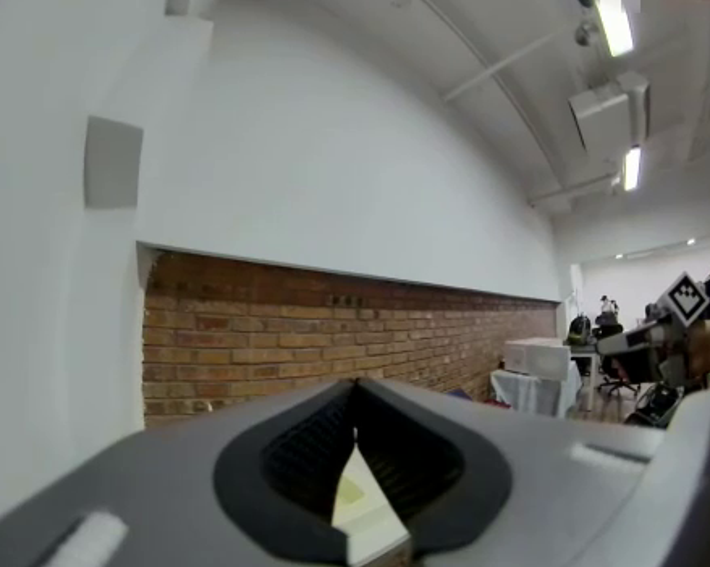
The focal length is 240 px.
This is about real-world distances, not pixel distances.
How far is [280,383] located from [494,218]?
81.56 inches

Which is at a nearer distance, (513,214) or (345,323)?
(345,323)

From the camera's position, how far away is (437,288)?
1535 millimetres

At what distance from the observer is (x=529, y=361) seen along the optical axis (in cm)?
164.7

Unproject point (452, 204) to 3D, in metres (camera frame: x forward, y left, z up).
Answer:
(1.491, -0.645, 0.516)

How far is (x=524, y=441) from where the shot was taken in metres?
0.049

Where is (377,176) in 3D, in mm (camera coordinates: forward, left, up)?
(1091, -112, 511)

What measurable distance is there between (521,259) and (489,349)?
1.085m

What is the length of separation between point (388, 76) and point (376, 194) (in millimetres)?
969

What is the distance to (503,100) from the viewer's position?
167.0 centimetres

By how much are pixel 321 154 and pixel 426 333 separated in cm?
113.7

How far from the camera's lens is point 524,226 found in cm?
253.4

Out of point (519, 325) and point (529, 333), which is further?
point (529, 333)

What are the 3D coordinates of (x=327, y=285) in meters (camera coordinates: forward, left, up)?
(1.058, 0.121, -0.008)

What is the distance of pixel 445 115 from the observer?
1.651m

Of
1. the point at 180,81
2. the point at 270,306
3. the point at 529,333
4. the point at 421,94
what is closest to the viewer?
the point at 180,81

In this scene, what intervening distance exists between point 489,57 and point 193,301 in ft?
8.239

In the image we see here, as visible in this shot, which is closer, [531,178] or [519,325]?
[519,325]

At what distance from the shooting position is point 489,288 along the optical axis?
66.98 inches

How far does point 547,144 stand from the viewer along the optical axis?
90.44 inches

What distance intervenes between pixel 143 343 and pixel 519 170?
396.7 cm

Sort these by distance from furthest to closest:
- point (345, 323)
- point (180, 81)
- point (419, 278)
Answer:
point (419, 278), point (345, 323), point (180, 81)

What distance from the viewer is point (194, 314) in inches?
28.83
